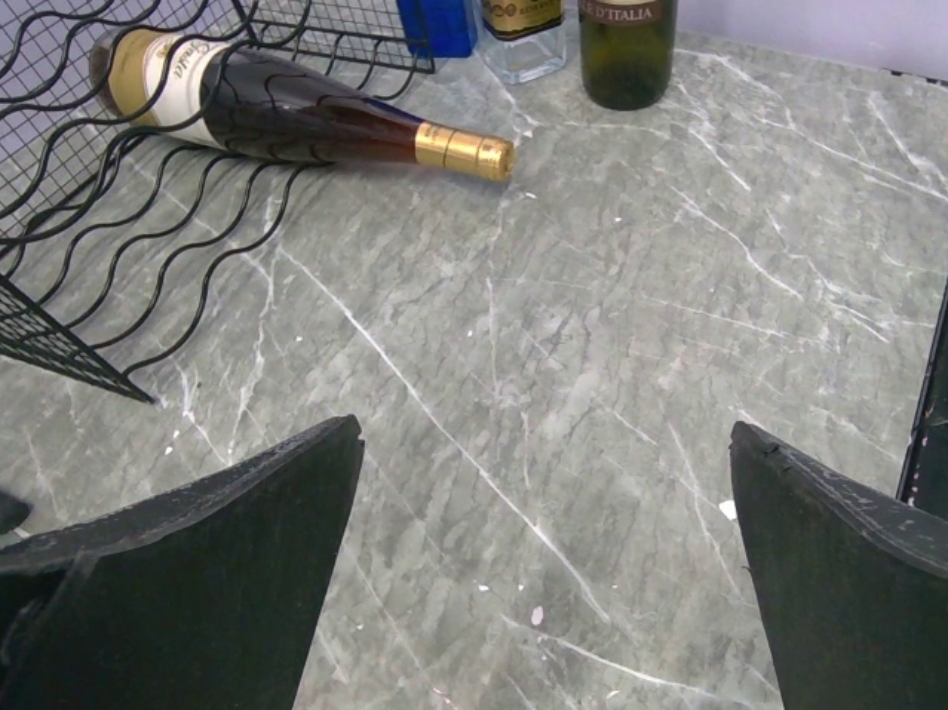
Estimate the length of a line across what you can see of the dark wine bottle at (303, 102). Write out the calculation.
Real size ≈ 6.6 cm
Edges: (290, 161), (311, 70)
Size in the image = √((311 − 290)² + (161 − 70)²) = 93 px
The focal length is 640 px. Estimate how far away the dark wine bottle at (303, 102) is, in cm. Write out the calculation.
Depth = focal length × real size / size in the image = 640 × 6.6 / 93 = 45.4 cm
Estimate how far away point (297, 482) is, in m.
0.115
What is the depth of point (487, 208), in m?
0.458
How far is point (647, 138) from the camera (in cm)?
49.7
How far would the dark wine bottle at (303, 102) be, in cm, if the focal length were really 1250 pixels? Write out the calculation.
Depth = focal length × real size / size in the image = 1250 × 6.6 / 93 = 88.7 cm
